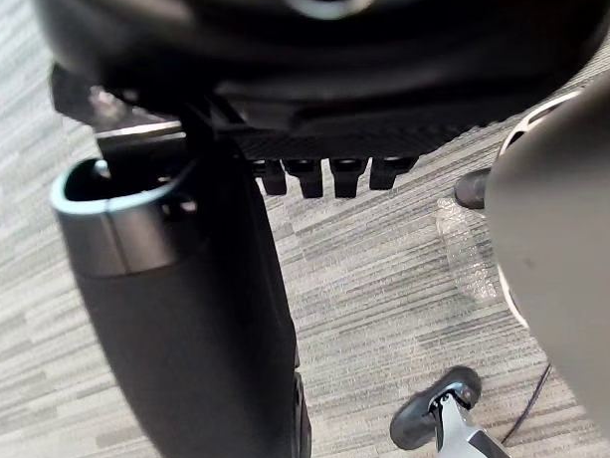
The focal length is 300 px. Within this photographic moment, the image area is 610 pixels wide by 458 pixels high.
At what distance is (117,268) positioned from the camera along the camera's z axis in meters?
0.046

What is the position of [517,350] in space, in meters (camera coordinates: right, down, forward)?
(0.375, 0.215, 0.511)

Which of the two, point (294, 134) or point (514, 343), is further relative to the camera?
point (514, 343)

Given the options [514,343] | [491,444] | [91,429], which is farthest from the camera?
[91,429]

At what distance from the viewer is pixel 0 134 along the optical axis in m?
0.921

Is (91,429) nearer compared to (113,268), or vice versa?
(113,268)

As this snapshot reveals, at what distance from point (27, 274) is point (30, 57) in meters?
0.648

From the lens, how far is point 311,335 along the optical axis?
2.017ft

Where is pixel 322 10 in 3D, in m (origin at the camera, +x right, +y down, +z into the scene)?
(0.002, -0.030, 0.041)

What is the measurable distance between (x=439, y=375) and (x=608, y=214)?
0.525m

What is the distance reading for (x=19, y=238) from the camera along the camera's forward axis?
2.843 feet

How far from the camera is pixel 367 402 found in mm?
580

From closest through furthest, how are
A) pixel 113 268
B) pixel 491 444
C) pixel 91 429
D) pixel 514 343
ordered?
pixel 113 268 → pixel 491 444 → pixel 514 343 → pixel 91 429

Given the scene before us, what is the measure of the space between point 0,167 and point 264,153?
48.87 inches

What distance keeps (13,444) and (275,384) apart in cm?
129.3

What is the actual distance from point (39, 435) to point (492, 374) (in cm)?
115.6

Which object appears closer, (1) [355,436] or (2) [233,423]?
(2) [233,423]

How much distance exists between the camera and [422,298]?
0.558 m

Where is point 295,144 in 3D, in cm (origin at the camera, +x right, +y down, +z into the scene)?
(-0.2, -2.0, 7.3)

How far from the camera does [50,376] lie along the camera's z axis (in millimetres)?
811

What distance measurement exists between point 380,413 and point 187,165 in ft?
2.166

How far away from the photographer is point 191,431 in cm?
6.0

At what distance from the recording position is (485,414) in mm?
521
